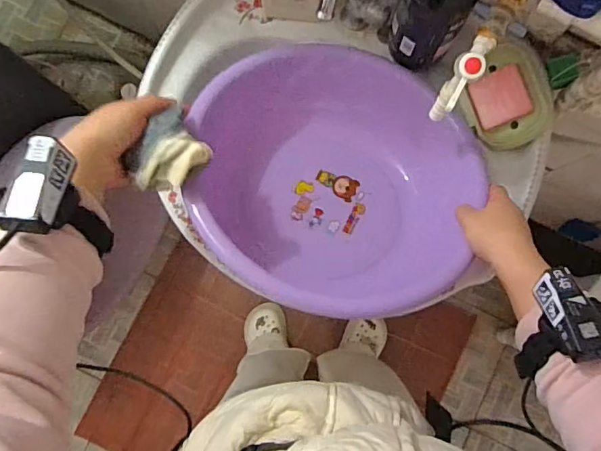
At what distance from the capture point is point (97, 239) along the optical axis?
0.414m

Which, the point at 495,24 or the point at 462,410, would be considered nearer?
the point at 495,24

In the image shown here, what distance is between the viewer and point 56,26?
4.377ft

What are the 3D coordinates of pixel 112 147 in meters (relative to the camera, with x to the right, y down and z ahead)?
(-0.171, -0.071, 0.457)

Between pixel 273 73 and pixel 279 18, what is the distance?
95 mm

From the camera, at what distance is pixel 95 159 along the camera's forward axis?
0.448 m

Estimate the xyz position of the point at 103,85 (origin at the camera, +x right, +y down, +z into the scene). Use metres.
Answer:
(-0.537, -0.381, 1.366)

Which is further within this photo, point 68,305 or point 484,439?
point 484,439

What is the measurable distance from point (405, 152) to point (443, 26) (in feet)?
0.533

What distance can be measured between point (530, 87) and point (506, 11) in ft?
0.456

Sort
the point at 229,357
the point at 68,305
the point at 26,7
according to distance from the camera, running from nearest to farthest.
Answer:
1. the point at 68,305
2. the point at 229,357
3. the point at 26,7

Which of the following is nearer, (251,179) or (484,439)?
(251,179)

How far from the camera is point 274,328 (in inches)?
49.47

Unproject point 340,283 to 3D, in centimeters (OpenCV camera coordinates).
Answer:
(4.2, 6.2, 52.2)

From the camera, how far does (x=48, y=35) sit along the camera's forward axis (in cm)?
134.1

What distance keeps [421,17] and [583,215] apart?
87.3cm

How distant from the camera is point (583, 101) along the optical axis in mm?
588

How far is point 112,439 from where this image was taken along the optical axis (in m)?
1.314

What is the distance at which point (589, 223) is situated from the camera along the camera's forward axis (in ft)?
3.857

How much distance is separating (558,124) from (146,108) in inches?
25.33

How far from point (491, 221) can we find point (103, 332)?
111.5cm

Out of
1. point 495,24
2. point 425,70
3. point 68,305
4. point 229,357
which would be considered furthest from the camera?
point 229,357

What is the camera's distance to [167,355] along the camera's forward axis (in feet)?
4.298
